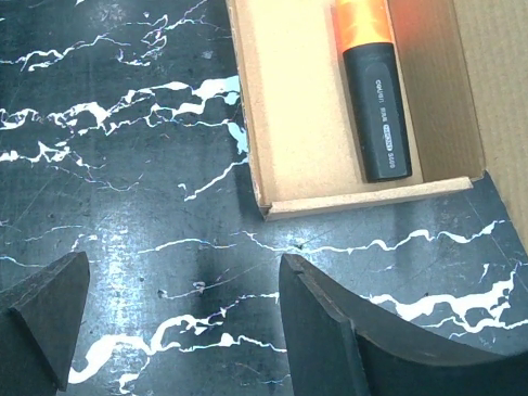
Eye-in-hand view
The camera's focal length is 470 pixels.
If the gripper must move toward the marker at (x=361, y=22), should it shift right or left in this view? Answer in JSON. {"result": "right"}
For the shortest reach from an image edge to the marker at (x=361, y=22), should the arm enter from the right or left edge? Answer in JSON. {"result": "right"}
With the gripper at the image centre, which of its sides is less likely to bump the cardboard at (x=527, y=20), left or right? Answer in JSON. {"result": "left"}
